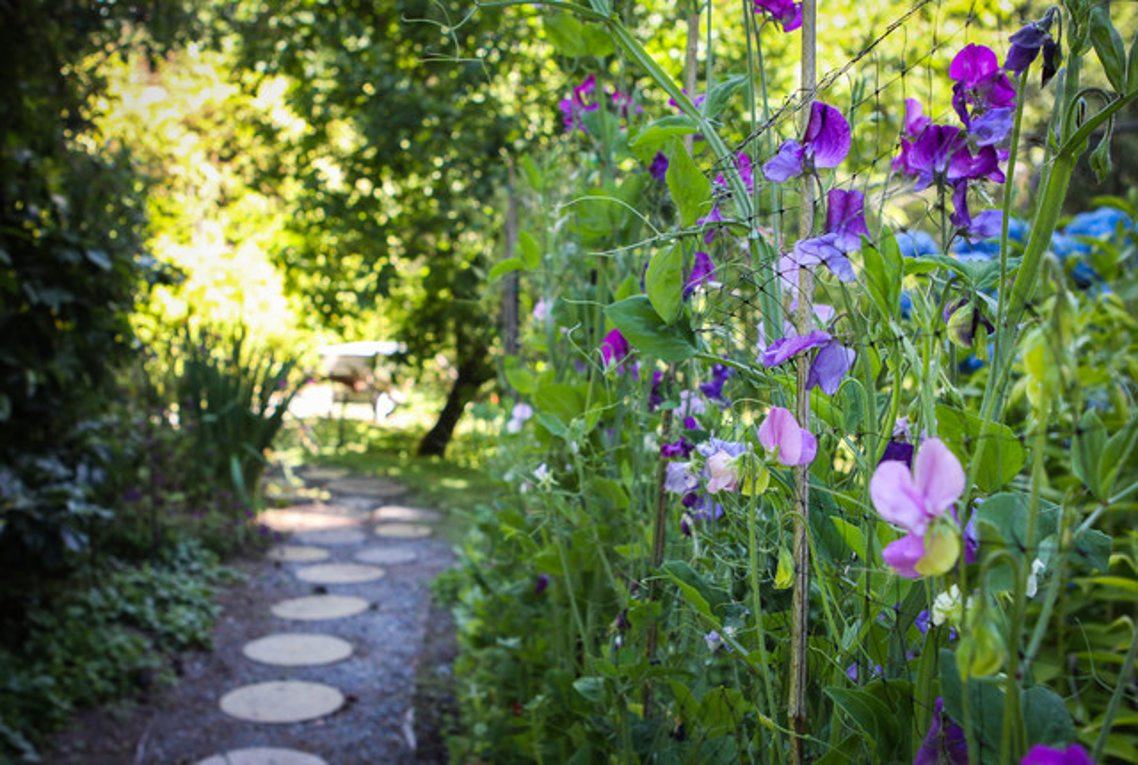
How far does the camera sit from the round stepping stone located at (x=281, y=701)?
~3.42 metres
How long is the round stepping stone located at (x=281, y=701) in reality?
~0.34 metres
